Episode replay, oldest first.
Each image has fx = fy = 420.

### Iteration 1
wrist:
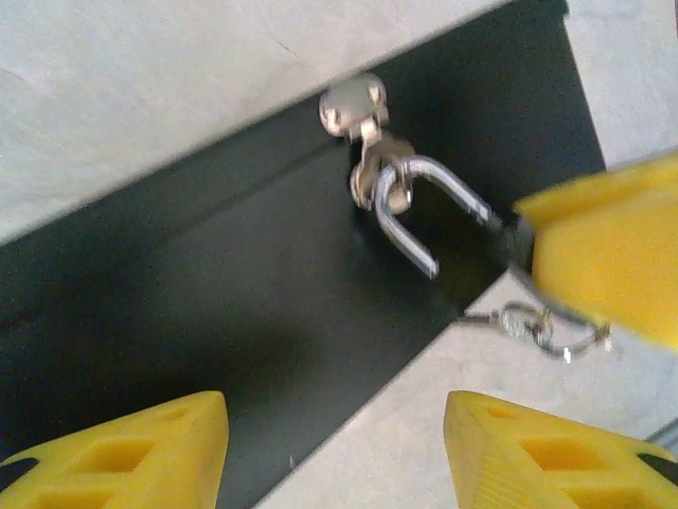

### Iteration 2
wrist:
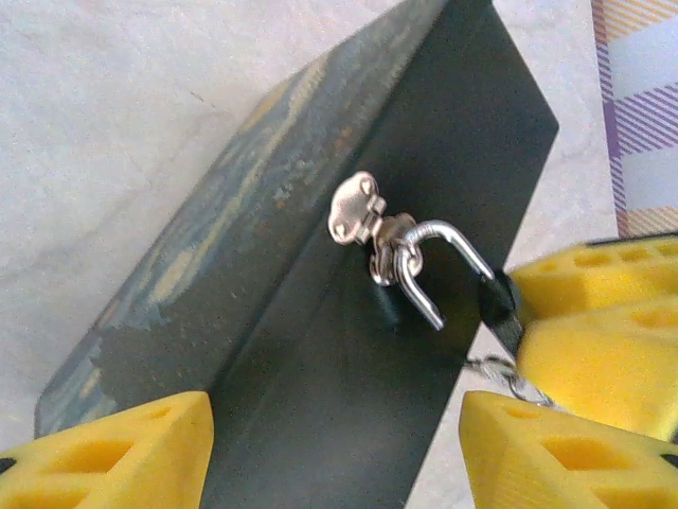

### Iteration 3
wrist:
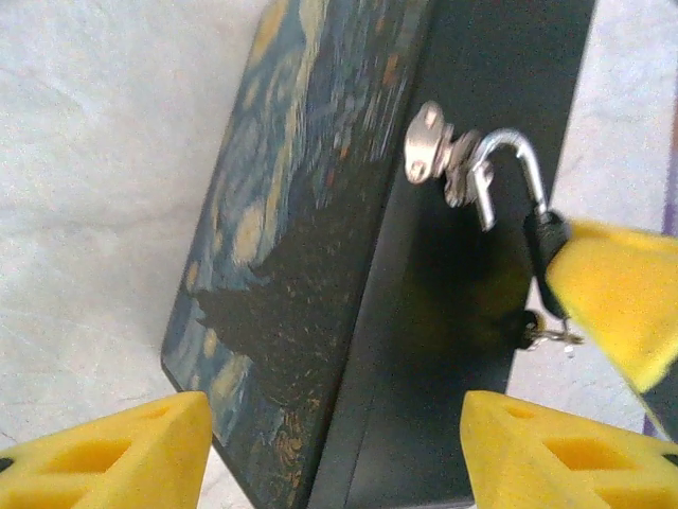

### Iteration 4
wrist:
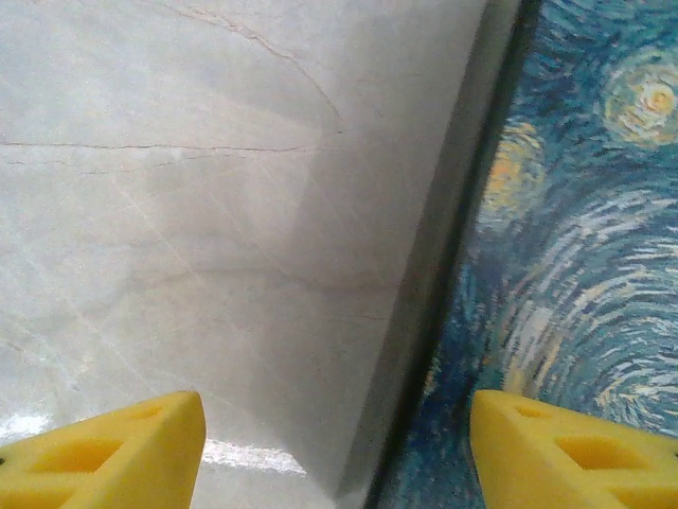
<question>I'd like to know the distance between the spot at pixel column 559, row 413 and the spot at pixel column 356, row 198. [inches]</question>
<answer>4.2 inches</answer>
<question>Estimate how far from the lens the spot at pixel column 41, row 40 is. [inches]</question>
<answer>5.0 inches</answer>
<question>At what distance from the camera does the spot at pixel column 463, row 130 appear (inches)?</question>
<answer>6.8 inches</answer>
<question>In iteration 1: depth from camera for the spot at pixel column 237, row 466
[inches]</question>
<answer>4.0 inches</answer>
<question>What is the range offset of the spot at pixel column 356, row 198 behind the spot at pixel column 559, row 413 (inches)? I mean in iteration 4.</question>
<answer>3.5 inches</answer>
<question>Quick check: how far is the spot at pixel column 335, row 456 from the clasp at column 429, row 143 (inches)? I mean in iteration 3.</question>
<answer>3.7 inches</answer>
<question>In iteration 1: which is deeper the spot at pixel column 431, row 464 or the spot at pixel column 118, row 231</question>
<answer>the spot at pixel column 431, row 464</answer>
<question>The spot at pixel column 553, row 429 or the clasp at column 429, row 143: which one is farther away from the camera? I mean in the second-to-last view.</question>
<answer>the clasp at column 429, row 143</answer>
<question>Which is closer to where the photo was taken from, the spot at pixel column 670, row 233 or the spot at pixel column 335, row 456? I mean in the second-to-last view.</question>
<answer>the spot at pixel column 335, row 456</answer>
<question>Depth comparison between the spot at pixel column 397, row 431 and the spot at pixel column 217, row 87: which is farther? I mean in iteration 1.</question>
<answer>the spot at pixel column 397, row 431</answer>
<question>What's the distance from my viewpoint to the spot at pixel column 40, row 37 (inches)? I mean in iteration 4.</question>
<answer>5.0 inches</answer>
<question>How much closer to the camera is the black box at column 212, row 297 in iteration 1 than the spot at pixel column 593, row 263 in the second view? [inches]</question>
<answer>1.1 inches</answer>
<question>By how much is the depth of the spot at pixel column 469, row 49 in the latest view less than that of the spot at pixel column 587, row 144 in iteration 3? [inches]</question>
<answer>12.9 inches</answer>
